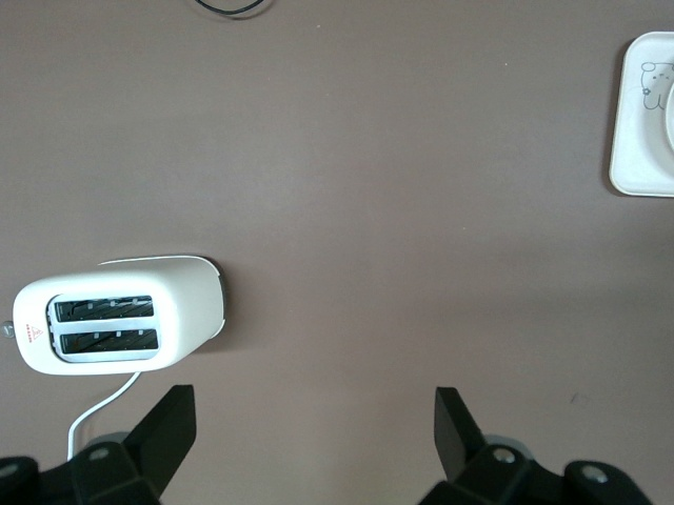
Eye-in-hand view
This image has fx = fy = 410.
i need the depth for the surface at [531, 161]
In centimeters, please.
Approx. 59.2 cm.
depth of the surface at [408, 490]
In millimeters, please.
Approx. 662 mm.
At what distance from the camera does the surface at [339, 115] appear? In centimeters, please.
Approx. 60.4 cm.
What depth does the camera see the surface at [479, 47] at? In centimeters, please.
Approx. 57.9 cm.
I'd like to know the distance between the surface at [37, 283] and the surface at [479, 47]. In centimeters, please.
Approx. 67.6 cm.
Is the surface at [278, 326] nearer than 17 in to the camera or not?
No.
